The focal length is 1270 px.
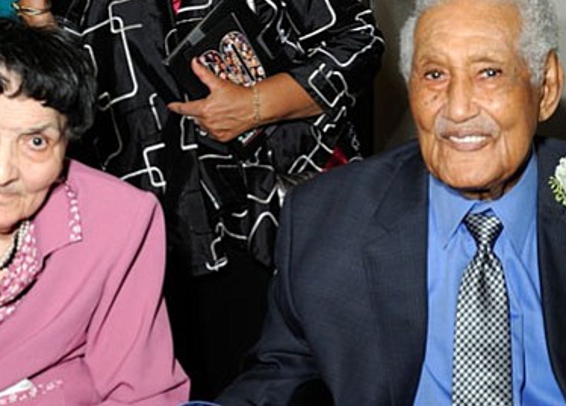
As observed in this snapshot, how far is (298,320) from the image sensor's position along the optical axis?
7.32ft

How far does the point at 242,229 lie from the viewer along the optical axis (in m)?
2.86

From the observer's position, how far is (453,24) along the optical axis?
84.9 inches

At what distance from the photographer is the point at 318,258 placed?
7.30 ft

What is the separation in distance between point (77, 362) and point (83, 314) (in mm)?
111

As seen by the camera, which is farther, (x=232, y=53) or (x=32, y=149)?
(x=232, y=53)

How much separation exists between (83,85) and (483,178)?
71 cm

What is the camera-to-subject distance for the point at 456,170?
7.02ft

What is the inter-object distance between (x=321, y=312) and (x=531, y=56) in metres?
0.56

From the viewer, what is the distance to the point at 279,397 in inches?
86.1

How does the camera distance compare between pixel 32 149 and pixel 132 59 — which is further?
pixel 132 59

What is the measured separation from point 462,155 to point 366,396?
0.43 m

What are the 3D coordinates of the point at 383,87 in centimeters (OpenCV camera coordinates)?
(41, -47, 519)

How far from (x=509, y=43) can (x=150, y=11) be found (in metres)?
0.99

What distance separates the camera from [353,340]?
2.17 meters

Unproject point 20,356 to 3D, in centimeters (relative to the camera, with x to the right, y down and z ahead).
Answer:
(-45, 26, 217)

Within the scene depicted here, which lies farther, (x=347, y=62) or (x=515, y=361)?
(x=347, y=62)

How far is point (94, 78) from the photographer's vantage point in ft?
7.42

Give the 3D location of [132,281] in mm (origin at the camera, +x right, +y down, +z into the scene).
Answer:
(-267, 138, 2251)

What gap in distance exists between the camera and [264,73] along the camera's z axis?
282cm

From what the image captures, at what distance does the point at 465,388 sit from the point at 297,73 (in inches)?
37.9
